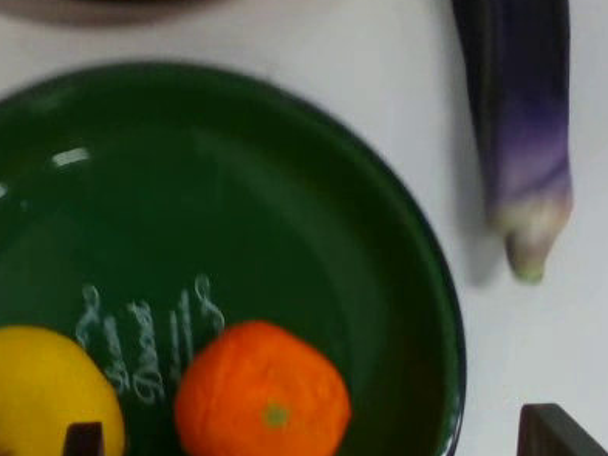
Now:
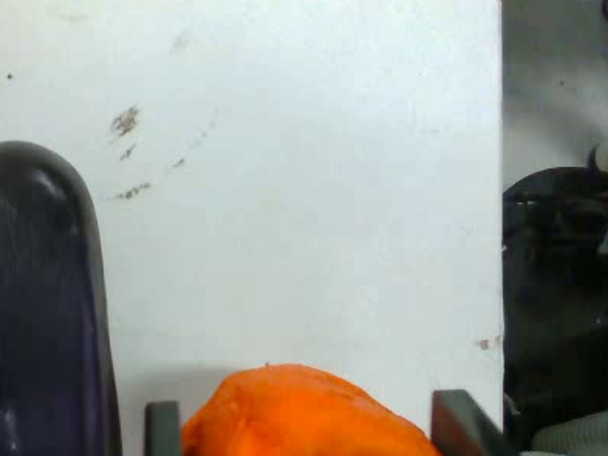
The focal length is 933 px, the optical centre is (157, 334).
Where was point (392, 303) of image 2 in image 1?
out of view
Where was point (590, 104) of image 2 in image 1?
out of view
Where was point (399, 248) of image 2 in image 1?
out of view
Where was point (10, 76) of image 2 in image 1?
out of view
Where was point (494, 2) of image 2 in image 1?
out of view
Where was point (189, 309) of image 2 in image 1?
out of view
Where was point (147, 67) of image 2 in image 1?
out of view
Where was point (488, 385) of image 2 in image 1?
out of view
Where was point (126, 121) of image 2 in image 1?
out of view
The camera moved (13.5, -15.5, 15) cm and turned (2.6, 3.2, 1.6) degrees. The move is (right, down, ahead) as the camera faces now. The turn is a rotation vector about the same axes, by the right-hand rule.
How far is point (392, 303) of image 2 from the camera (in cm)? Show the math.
Match in image 1: out of view, so can't triangulate
Depth ≈ 23.8 cm
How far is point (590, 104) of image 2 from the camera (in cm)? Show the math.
Match in image 1: out of view, so can't triangulate
Depth ≈ 101.9 cm
